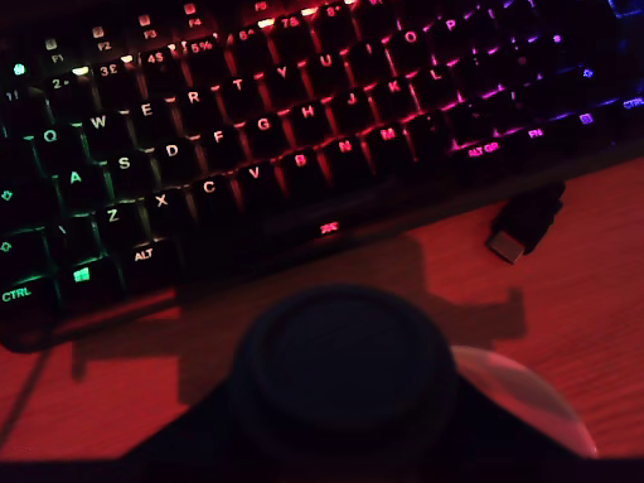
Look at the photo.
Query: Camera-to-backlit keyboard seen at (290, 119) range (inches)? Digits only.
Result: 9.1
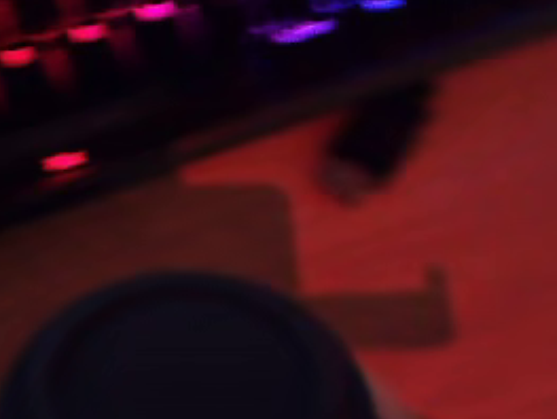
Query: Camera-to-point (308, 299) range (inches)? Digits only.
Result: 10.6
